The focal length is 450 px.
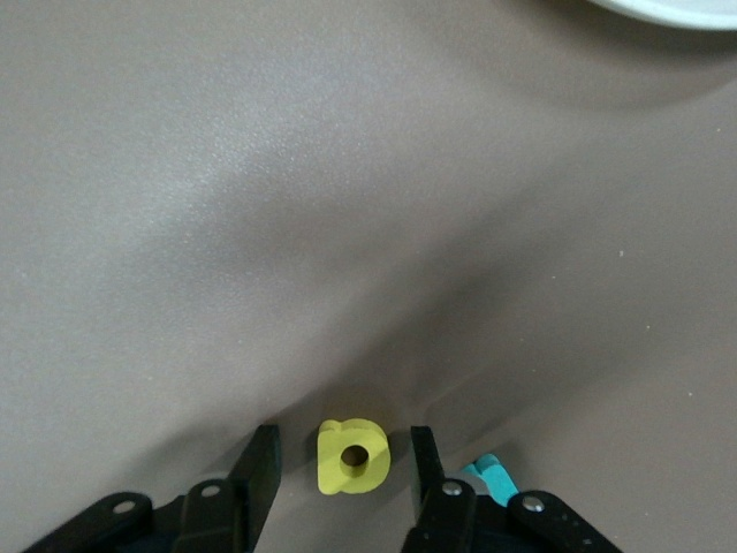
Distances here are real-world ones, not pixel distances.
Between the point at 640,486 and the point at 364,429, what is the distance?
0.379 ft

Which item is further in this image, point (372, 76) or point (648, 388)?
point (648, 388)

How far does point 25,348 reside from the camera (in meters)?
0.142

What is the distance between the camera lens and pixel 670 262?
6.41 inches

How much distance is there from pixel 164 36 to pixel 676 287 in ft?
0.638

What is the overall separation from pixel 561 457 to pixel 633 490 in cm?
3.5

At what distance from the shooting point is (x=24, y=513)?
149 millimetres

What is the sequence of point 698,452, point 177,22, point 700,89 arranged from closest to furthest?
point 177,22 < point 700,89 < point 698,452

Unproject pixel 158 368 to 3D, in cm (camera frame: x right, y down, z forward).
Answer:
(-7.1, 2.9, 14.8)

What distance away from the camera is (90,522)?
3.98 inches

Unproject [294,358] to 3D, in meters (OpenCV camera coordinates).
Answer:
(-0.027, 0.026, 0.152)

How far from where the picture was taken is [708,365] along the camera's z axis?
0.170 m

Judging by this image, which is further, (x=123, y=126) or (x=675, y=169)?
(x=675, y=169)

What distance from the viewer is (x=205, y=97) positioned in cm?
13.8

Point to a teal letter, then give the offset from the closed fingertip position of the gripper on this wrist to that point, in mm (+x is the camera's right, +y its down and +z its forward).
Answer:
[489,475], offset (52, 7, -6)

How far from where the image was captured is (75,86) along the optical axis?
0.133 m

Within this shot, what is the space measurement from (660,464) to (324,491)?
0.433 ft

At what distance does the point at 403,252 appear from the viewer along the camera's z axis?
151mm
